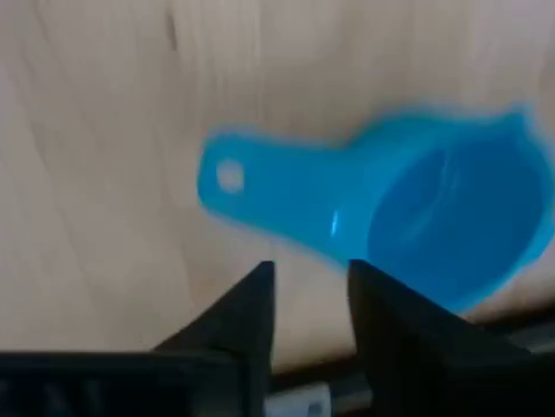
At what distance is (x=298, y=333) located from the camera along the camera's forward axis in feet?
0.730

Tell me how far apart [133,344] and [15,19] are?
0.505ft

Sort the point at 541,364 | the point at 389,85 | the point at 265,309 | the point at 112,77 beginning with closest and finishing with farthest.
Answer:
1. the point at 541,364
2. the point at 265,309
3. the point at 112,77
4. the point at 389,85

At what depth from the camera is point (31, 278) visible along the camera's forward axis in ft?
0.546

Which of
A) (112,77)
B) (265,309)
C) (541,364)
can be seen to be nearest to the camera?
(541,364)

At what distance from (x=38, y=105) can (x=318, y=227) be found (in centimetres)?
11.3

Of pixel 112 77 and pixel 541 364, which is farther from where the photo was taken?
pixel 112 77

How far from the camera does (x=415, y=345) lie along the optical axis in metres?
0.065

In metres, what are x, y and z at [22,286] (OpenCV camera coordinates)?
(-0.116, 0.035, 0.167)

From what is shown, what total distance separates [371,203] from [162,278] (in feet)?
0.370

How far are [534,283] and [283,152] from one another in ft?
0.775

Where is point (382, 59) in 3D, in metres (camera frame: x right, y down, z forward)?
(0.046, -0.065, 0.164)

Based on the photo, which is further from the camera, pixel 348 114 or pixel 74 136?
pixel 348 114

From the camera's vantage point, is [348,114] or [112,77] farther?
[348,114]

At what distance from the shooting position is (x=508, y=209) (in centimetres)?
15.8

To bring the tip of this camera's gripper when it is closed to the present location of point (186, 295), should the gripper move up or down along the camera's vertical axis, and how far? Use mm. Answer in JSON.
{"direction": "down", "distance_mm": 26}

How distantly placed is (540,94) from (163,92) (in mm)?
187

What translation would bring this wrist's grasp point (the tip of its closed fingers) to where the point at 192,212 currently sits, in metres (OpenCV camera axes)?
(-0.049, -0.017, 0.063)

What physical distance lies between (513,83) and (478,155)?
0.180 feet

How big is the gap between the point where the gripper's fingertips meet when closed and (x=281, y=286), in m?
0.098

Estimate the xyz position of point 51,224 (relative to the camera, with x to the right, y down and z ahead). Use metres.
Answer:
(-0.097, 0.007, 0.158)

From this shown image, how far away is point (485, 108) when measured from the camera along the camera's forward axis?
0.188 meters

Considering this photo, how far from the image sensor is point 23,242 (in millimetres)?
159

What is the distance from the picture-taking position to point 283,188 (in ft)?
0.393

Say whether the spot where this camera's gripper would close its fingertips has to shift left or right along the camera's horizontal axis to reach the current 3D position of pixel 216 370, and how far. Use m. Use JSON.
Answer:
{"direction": "left", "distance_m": 0.016}

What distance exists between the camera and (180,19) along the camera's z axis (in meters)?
0.138

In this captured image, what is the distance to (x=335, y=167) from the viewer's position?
117 millimetres
